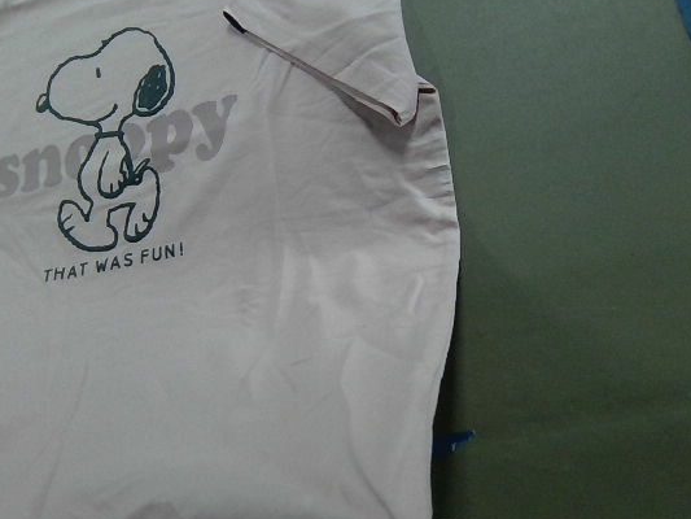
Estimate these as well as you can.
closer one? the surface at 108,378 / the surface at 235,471 surface at 235,471
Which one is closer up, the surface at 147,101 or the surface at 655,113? surface at 655,113
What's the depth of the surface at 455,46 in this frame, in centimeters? 39.1
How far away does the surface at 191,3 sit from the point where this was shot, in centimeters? 45.8
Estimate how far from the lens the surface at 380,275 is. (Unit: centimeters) 37.6
